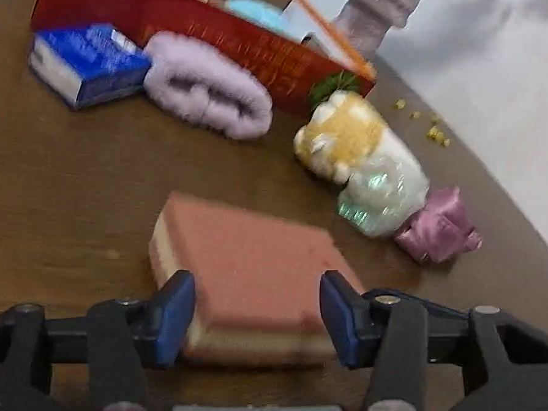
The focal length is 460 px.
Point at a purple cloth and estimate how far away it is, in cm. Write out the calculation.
Location: (192, 81)
Edge pixels: (150, 59), (271, 120)
Size in pixels = √((271 − 150)² + (120 − 59)²) = 136 px
Real size ≈ 9.8 cm
Distance = focal length × real size / size in pixels = 460 × 9.8 / 136 = 33.1 cm
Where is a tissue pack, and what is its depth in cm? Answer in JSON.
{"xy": [90, 64], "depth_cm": 25.7}
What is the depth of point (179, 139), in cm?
29.8
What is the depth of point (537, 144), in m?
0.725
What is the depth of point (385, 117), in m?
0.632
